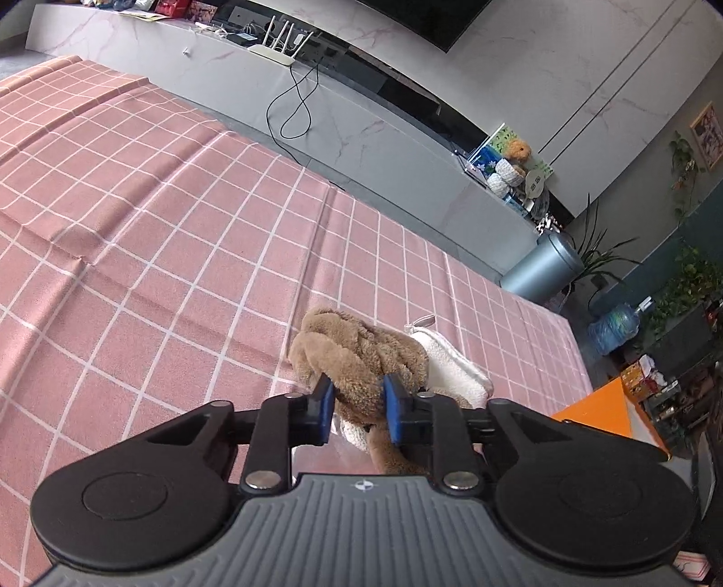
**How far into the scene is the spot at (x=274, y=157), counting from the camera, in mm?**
391 millimetres.

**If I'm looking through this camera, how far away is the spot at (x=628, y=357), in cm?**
208.4 centimetres.

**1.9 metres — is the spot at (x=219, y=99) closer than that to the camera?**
Yes.

